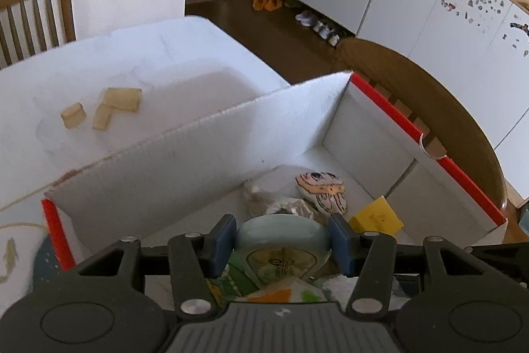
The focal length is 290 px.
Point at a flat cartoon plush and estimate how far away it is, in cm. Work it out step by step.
Pixel: (322, 193)
Endpoints: (299, 193), (344, 193)
Apparent size = 344 - 299 = 45 px
Actual size: about 4.4 cm
Depth = focal length * actual size / apparent size = 290 * 4.4 / 45 = 28.4 cm
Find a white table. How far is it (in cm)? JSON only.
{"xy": [176, 55], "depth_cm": 42.0}
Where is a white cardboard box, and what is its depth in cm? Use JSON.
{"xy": [192, 160], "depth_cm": 21.4}
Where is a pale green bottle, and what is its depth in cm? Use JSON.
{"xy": [281, 236], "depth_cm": 12.5}
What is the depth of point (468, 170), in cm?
43.3
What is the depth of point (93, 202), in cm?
16.2
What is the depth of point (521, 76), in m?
1.184
